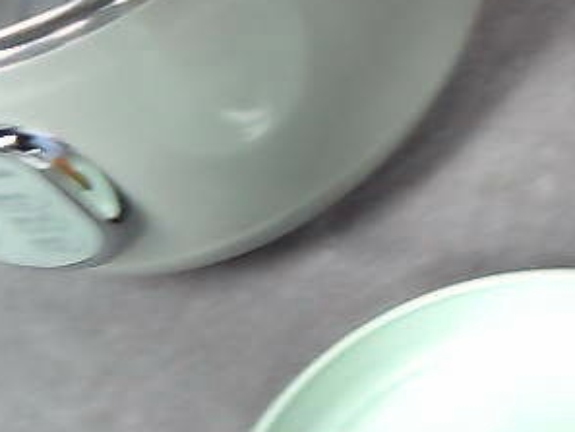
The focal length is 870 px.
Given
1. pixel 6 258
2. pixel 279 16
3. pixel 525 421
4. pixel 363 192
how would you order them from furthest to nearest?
pixel 363 192 → pixel 6 258 → pixel 525 421 → pixel 279 16

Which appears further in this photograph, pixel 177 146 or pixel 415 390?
pixel 415 390

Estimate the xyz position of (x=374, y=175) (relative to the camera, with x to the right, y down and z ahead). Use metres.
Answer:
(0.033, -0.015, 0.327)

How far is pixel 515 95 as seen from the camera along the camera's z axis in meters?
0.322

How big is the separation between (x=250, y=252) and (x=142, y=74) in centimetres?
11.6

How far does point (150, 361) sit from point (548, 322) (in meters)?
0.144

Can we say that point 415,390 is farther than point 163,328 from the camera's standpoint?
No

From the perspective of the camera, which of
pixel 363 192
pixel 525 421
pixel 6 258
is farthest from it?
pixel 363 192

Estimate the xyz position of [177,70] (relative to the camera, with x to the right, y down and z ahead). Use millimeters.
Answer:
(-28, -37, 230)

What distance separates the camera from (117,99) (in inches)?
9.09

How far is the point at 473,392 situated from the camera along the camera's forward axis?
0.270 metres

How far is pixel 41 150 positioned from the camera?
0.240 m

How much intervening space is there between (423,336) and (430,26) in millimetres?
97

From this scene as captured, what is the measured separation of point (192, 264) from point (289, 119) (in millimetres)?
70

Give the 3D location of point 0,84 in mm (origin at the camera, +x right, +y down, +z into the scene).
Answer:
(-71, -33, 224)

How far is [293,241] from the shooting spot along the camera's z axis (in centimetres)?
32.5

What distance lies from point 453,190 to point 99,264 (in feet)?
0.413

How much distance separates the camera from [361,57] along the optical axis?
0.259 m

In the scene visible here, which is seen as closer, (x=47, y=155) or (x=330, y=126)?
(x=47, y=155)

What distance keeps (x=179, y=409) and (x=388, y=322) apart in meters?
0.089

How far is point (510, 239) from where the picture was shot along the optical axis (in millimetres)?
296

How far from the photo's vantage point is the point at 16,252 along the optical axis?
28.2cm

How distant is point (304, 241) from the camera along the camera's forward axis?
324 mm
